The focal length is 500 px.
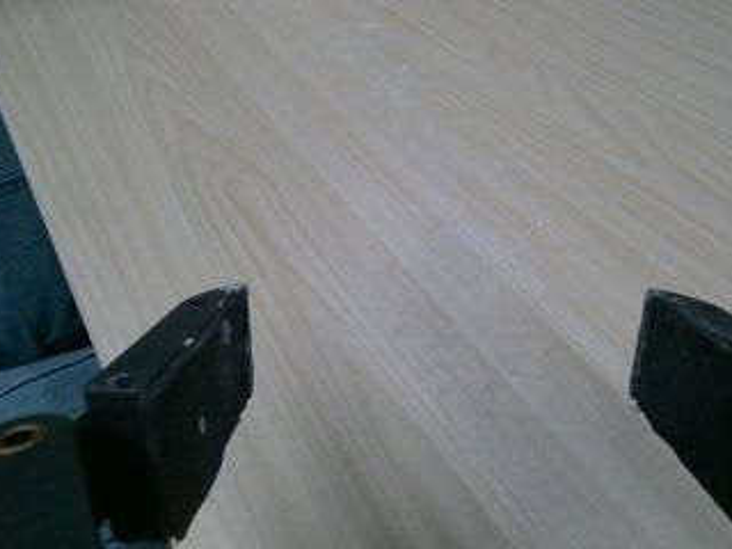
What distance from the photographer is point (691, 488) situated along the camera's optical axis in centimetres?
13.8

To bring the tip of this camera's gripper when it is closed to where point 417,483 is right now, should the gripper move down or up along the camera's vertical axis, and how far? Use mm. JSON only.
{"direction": "down", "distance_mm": 53}

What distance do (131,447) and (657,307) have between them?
0.088 m

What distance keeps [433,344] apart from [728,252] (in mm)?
131

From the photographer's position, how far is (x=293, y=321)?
17.2cm

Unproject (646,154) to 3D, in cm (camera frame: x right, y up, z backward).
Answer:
(13.4, 5.7, -22.9)

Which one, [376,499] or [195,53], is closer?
[376,499]

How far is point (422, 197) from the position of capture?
0.684 feet

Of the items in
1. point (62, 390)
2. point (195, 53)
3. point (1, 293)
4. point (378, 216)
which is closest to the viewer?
point (378, 216)

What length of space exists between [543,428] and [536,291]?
0.170ft

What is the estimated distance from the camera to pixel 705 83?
0.266 metres

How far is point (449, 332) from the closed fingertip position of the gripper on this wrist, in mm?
61

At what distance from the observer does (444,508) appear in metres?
0.136

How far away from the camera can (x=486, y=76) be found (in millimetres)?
265

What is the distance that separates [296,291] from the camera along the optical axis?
0.180m

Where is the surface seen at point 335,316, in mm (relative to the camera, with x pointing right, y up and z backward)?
(-10, -15, -174)

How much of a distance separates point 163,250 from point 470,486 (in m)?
0.136

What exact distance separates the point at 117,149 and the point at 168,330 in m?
0.178

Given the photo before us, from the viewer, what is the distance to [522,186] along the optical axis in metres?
0.214

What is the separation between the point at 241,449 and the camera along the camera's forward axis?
146 millimetres

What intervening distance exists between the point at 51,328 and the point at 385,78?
252 millimetres

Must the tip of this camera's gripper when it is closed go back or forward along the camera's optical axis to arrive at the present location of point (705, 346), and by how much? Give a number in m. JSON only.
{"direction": "back", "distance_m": 0.035}

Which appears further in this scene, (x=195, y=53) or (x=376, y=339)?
(x=195, y=53)

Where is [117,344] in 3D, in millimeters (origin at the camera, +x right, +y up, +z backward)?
(-81, -23, -167)

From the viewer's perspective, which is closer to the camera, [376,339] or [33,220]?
[376,339]

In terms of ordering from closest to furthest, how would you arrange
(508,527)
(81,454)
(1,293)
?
1. (81,454)
2. (508,527)
3. (1,293)

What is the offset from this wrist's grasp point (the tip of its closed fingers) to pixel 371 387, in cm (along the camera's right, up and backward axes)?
(-1.3, -2.9, -4.6)
